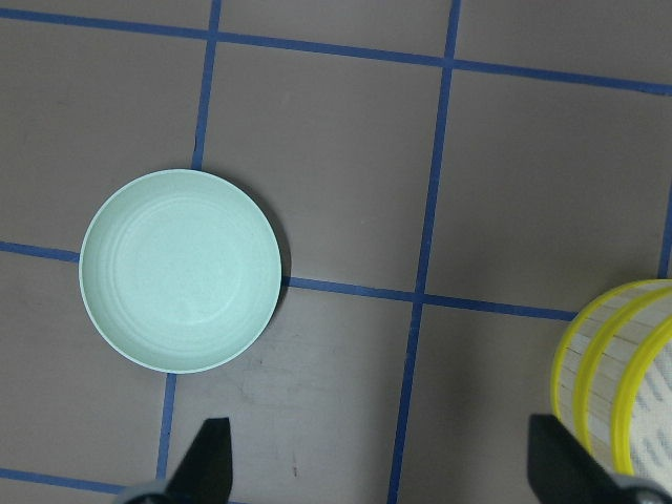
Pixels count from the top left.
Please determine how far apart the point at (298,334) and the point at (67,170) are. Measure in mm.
295 millimetres or so.
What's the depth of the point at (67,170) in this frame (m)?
I'd say 0.505 metres.
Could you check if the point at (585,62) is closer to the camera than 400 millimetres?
No
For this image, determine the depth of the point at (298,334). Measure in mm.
About 503 millimetres.
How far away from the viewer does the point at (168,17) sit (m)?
Roughly 0.501 metres.
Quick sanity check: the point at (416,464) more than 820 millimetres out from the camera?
No
